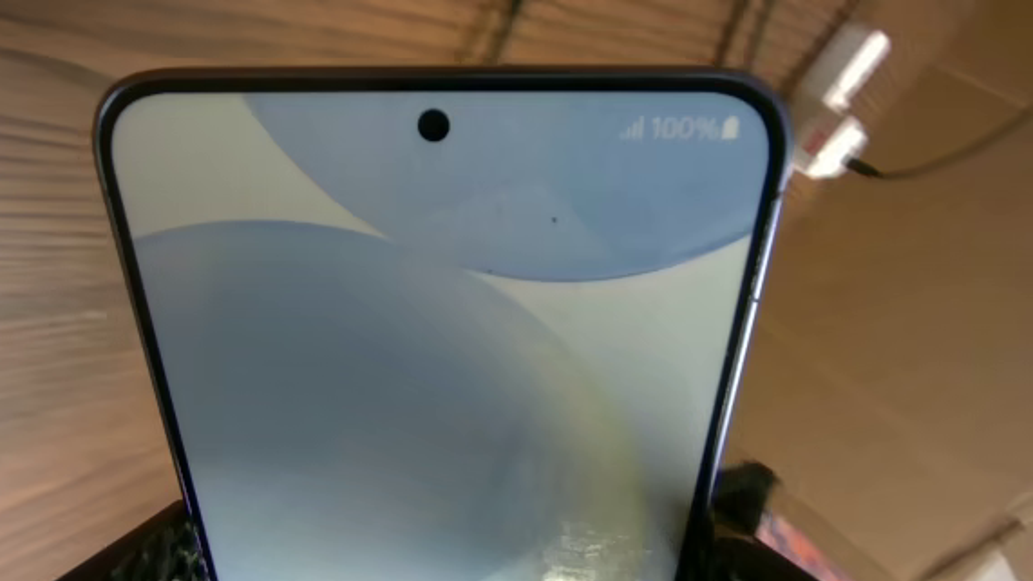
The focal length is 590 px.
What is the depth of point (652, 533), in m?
0.085
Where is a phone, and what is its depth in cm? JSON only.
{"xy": [444, 252], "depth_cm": 6.9}
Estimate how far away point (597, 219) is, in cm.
6.6
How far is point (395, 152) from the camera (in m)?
0.065
